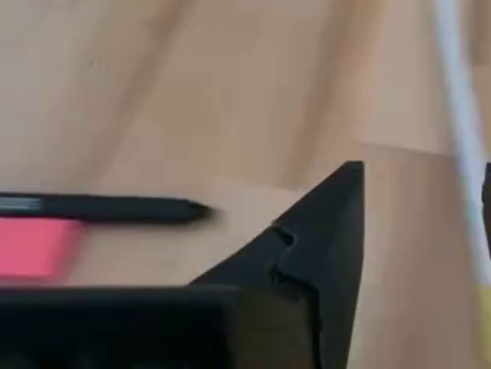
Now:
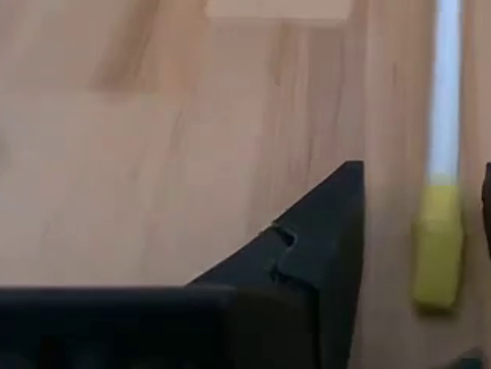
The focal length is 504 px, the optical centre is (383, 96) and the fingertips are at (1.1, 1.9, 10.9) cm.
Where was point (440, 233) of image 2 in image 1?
out of view
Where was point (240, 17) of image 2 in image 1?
[378, 144]
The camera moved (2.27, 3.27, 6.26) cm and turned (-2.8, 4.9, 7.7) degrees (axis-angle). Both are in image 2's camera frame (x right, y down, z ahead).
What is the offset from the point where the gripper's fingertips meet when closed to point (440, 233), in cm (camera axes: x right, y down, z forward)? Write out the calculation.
Same point in image 1: out of view, so can't triangulate
Depth ≈ 10.1 cm
Right of the camera = (x - centre x) × depth / focal length = (440 - 383) × 10.1 / 504 = 1.1 cm
Down from the camera = (y - centre y) × depth / focal length = (233 - 96) × 10.1 / 504 = 2.7 cm
Offset = (right, down, depth) - fingertips = (1.1, 2.7, 10.1) - (1.1, 1.9, 10.9) = (0.0, 0.8, -0.8) cm
Between the fingers? yes
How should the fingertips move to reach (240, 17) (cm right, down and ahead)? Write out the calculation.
Same point in image 1: (378, 144)
Lens distortion: small
With the camera's turn undone = (378, 144) rotated by (2.8, -4.9, -7.7) degrees = (340, 123)
Disparity in y = 123 - 17 = 106 px
Pixels from centre = 123 - 96 = 27 px
Depth = (focal length × move down - pixels from centre × move ahead) / disparity = (504 × 3.27 - 27 × 6.26) / 106 = (1648.08 - 169.02) / 106 = 1479.06 / 106 = 14.0 cm
Right of the camera = (x - centre x) × depth / focal length = (240 - 383) × 14.0 / 504 = -4.0 cm
Down from the camera = (y - centre y) × depth / focal length = (17 - 96) × 14.0 / 504 = -2.2 cm
Offset = (right, down, depth) - fingertips = (-4.0, -2.2, 14.0) - (1.1, 1.9, 10.9) = (-5.1, -4.1, 3.1) cm
Between the fingers? no
